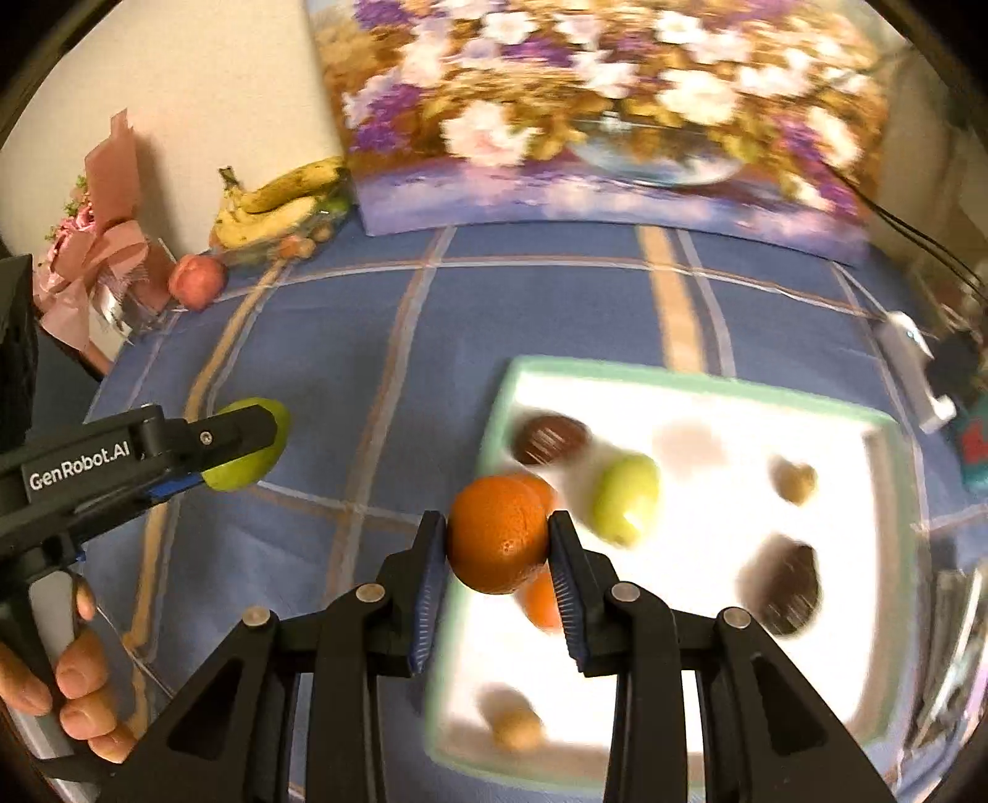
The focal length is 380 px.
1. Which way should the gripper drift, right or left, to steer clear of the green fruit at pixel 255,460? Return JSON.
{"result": "right"}
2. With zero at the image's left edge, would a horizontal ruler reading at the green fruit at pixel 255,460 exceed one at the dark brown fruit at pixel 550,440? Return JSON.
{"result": "no"}
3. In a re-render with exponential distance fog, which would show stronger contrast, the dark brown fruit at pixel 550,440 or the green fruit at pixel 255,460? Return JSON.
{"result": "the green fruit"}
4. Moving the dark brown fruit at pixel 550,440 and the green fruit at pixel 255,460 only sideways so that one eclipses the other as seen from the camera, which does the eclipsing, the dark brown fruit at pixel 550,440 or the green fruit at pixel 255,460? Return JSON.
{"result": "the green fruit"}
